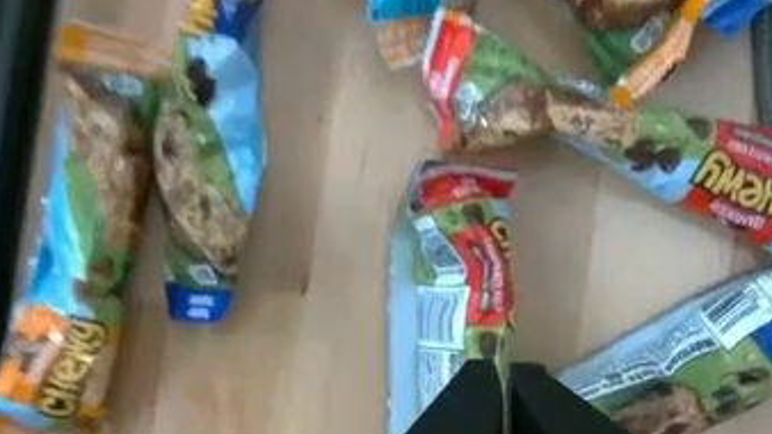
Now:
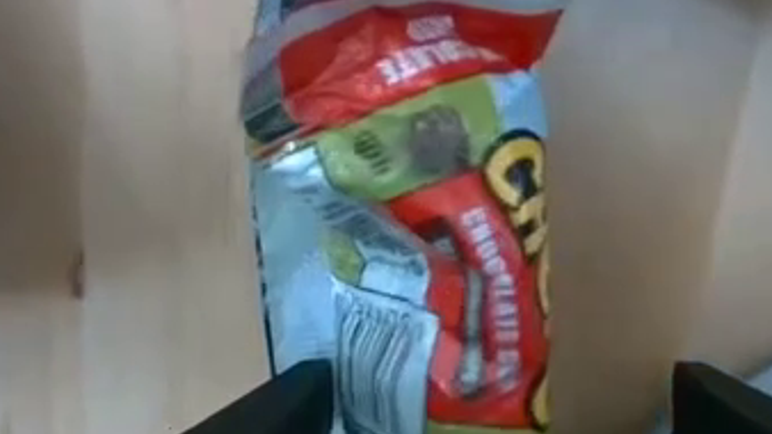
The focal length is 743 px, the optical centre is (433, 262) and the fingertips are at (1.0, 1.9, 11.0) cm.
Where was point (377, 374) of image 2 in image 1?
[442, 318]
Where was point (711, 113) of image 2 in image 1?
[581, 225]
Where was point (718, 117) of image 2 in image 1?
[584, 227]
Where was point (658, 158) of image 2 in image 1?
[560, 243]
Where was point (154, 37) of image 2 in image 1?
[350, 185]
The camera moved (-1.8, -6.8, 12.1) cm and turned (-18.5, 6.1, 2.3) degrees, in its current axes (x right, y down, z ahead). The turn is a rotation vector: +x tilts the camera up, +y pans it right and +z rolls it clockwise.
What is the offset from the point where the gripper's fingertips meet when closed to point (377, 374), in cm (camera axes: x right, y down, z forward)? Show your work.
Same point in image 1: (442, 318)
Lens distortion: small
Without the rotation = (442, 318) rotated by (18.5, -6.1, -2.3) degrees = (358, 75)
Disparity in y = 75 - 374 = -299 px
Pixels from centre = 75 - 262 = -187 px
Depth = (focal length × move down - pixels from centre × move ahead) / disparity = (743 × (-6.8) - (-187) × 12.1) / (-299) = (-5052.4 - (-2262.7)) / (-299) = -2789.7 / (-299) = 9.3 cm
Right of the camera = (x - centre x) × depth / focal length = (377 - 433) × 9.3 / 743 = -0.7 cm
Down from the camera = (y - centre y) × depth / focal length = (374 - 262) × 9.3 / 743 = 1.4 cm
From the fingertips = (right, down, depth) - fingertips = (-0.7, 1.4, 9.3) - (1.0, 1.9, 11.0) = (-1.7, -0.5, -1.7) cm
Would the fingertips close on that exact spot? maybe
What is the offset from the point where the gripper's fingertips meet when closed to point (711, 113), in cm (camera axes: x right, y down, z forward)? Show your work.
Same point in image 1: (581, 225)
Lens distortion: small
Without the rotation = (581, 225) rotated by (18.5, -6.1, -2.3) degrees = (501, -31)
Disparity in x = 501 - 711 = -210 px
Pixels from centre = 501 - 433 = 68 px
Depth = (focal length × move right - pixels from centre × move ahead) / disparity = (743 × (-1.8) - 68 × 12.1) / (-210) = (-1337.4 - 822.8) / (-210) = -2160.2 / (-210) = 10.3 cm
Right of the camera = (x - centre x) × depth / focal length = (711 - 433) × 10.3 / 743 = 3.9 cm
Down from the camera = (y - centre y) × depth / focal length = (113 - 262) × 10.3 / 743 = -2.1 cm
From the fingertips = (right, down, depth) - fingertips = (3.9, -2.1, 10.3) - (1.0, 1.9, 11.0) = (2.9, -4.0, -0.7) cm
Would the fingertips close on that exact spot? no
